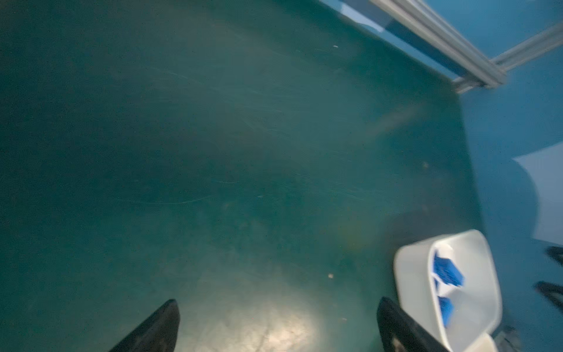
I need to know which of point column 196, row 157 and point column 491, row 289 is farther from the camera.
point column 491, row 289
Work out how far point column 423, row 99 is from the camera's viewpoint. Measure in inches. Leave out the unit.
20.0
Is the camera more than 20 inches away from point column 311, row 299? Reply YES or NO.
NO.
Measure the straight-line distance from point column 196, row 157 to point column 448, row 231. Measure in inches. Leave out the unit.
22.7
Tell me how much more distant point column 448, row 231 is than point column 154, row 118. Measure in inches. Leave out the unit.
10.7
Say how far point column 311, row 299 is from point column 491, row 289. Measure in inches. Leave out the unit.
15.9
What depth would a depth sensor at the camera report for point column 66, row 112 (inches)? Leave out the unit.
6.7
In the actual world, point column 423, row 99 is how far from point column 154, row 118 (inches)? Leave out the unit.
24.0
